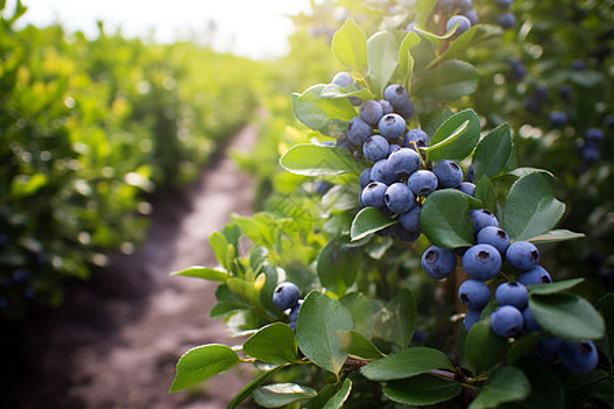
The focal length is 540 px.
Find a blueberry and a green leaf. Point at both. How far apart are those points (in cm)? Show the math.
Blueberry: pixel (438, 262), depth ≈ 23.8 cm
Green leaf: pixel (407, 364), depth ≈ 22.3 cm
Offset across the image ≈ 4.4 cm
Depth offset = 23.8 - 22.3 = 1.5 cm
Distance = sqrt(offset across the image^2 + depth offset^2) = sqrt(4.4^2 + 1.5^2) = 4.6 cm
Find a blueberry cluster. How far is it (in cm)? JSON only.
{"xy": [288, 300], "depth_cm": 28.2}
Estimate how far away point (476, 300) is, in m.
0.226
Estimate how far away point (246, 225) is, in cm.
34.7
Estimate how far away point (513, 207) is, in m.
0.240
